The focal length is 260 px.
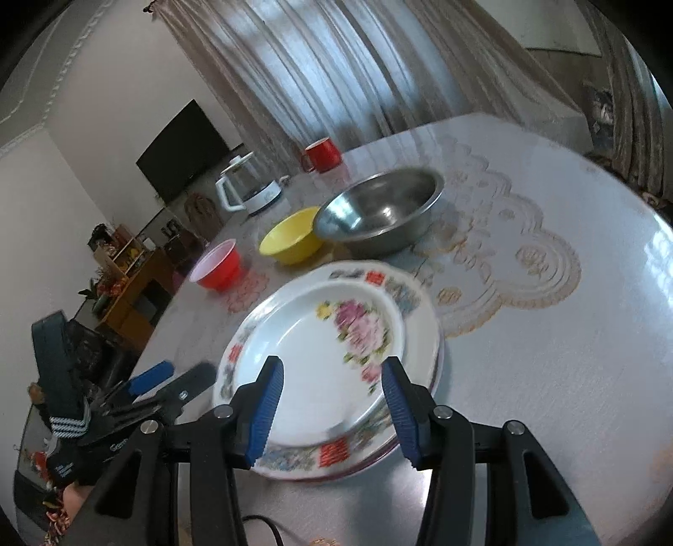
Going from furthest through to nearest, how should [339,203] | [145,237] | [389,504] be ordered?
1. [145,237]
2. [339,203]
3. [389,504]

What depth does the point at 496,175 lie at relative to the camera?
1.008ft

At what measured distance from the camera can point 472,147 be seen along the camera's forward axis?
1.346ft

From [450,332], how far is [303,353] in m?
0.130

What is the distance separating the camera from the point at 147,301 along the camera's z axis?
2.656 meters

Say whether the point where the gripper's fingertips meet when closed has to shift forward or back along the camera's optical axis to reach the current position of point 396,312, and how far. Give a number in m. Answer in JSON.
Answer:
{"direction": "forward", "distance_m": 0.055}

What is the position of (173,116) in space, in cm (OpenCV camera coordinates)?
(-137.8, -153.8, 154.3)

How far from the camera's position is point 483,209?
0.271 meters

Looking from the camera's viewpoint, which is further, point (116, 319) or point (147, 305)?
point (147, 305)

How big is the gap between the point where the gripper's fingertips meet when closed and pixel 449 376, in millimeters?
97

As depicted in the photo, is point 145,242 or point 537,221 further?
point 145,242

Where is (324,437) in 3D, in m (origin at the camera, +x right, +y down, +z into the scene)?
(-0.004, 0.091, 0.145)

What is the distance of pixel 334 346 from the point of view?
0.714 ft

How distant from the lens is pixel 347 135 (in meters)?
1.597

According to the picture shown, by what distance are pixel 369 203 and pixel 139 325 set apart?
2.879 m

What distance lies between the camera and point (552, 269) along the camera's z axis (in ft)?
0.564

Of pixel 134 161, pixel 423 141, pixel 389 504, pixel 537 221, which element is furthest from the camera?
pixel 134 161

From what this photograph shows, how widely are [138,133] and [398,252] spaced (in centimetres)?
280.7

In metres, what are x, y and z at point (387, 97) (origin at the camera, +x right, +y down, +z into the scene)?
(0.383, -1.330, 1.353)

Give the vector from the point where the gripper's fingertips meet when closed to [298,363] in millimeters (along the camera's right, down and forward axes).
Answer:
(-31, 27, 97)

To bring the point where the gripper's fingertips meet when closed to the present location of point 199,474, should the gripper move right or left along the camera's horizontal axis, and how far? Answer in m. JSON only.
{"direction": "left", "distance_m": 0.034}

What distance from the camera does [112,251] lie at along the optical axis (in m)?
2.294

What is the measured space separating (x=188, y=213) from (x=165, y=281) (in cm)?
93.7

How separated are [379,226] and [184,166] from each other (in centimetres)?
233.7

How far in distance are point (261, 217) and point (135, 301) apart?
2526mm

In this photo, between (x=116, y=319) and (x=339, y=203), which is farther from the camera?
(x=116, y=319)

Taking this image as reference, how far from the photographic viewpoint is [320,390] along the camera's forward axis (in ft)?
0.639
